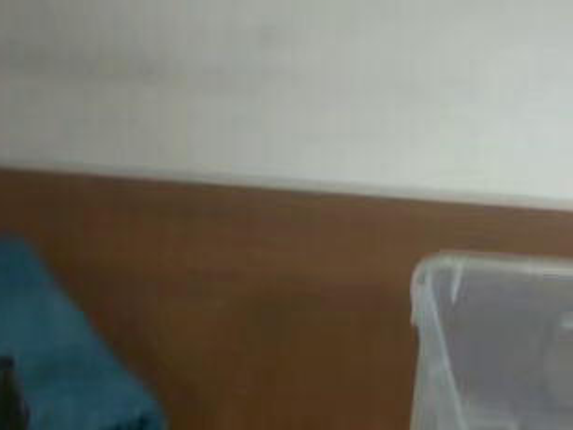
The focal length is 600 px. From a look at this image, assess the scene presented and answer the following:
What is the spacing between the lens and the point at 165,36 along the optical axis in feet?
1.962

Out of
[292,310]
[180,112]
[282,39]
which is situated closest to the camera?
[292,310]

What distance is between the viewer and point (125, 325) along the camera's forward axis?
1.629 ft

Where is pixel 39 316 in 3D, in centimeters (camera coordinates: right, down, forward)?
(-16.7, 6.8, 42.5)

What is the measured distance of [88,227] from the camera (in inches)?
23.64

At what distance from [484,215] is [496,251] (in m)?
0.061

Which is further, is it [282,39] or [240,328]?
[282,39]

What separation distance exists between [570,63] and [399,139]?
0.624ft

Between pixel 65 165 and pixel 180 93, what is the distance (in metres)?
0.165

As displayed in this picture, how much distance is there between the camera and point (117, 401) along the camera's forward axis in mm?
369

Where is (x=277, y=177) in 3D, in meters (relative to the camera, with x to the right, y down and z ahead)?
(-0.010, -0.044, 0.683)

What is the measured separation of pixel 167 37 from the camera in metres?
0.599

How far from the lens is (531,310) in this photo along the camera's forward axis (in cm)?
37.3

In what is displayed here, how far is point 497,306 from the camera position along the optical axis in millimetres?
373

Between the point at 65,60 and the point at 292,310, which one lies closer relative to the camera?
the point at 292,310

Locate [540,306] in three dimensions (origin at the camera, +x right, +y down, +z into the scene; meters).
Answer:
(0.159, 0.057, 0.371)

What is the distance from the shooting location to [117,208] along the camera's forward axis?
2.066ft

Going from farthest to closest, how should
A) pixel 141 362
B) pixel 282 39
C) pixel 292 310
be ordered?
pixel 282 39 → pixel 292 310 → pixel 141 362

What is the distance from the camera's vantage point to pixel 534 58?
58.5cm

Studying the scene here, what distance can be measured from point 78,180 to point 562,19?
0.530 meters

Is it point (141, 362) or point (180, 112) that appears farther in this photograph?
point (180, 112)

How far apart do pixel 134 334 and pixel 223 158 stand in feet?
0.809

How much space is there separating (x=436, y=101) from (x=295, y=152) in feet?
0.531
